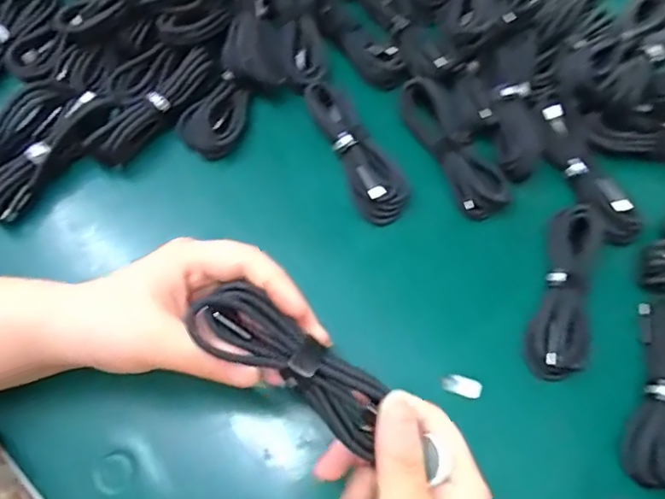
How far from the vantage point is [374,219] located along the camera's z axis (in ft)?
1.23

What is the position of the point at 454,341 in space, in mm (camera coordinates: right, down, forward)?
(79, 60, 357)

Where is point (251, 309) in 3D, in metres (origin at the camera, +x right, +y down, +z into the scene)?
(-0.037, 0.028, 0.252)

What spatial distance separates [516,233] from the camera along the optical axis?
14.49 inches

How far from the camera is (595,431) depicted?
33.3 cm

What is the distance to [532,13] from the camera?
409 millimetres

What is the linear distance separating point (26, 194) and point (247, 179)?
0.484 ft

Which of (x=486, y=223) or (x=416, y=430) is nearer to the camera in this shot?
(x=416, y=430)

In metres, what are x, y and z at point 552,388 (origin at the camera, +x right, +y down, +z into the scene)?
(0.137, 0.086, 0.343)

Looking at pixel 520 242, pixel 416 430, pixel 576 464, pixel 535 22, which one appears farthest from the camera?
pixel 535 22

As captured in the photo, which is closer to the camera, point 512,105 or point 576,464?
point 576,464

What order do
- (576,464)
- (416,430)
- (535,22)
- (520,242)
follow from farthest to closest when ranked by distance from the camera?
1. (535,22)
2. (520,242)
3. (576,464)
4. (416,430)

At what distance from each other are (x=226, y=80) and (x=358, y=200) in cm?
13.2

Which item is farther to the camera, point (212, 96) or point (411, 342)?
point (212, 96)

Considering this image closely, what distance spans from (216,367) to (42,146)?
22.4 centimetres

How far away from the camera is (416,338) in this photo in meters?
0.36

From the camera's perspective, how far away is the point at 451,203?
37.6cm

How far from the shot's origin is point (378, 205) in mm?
370

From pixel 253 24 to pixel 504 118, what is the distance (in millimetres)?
192

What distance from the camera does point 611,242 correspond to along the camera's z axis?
0.37 metres

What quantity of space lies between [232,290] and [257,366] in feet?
0.12

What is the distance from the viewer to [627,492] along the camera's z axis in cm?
32.0

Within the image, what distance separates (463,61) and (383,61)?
0.196 ft
